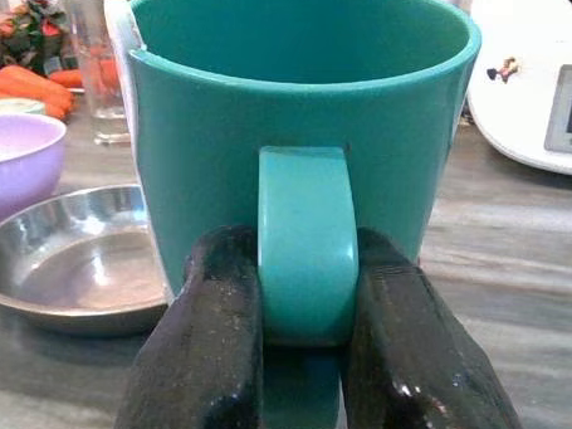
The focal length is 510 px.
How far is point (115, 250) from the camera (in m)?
0.331
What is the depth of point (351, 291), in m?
0.074
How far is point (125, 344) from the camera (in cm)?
25.6
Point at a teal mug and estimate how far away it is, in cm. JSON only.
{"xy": [298, 100], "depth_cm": 8.2}
